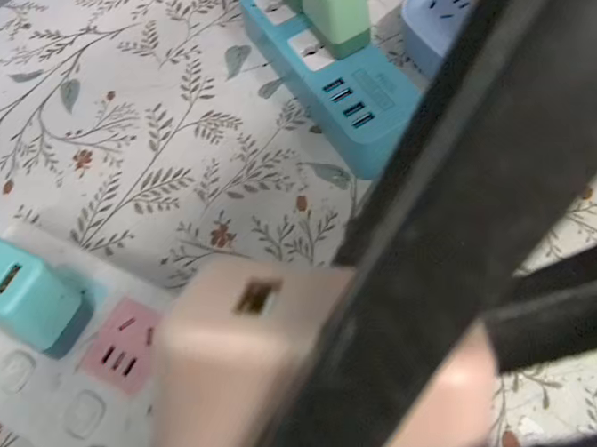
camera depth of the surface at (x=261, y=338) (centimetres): 7
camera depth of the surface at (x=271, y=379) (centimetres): 7
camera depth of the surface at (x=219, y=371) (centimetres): 7
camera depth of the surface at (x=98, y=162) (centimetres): 38
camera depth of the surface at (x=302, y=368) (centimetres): 7
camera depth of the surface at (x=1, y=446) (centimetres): 30
